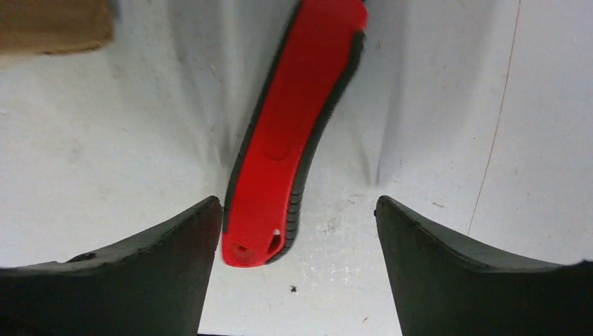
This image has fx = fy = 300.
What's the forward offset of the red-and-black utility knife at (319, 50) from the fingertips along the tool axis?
about 32 mm
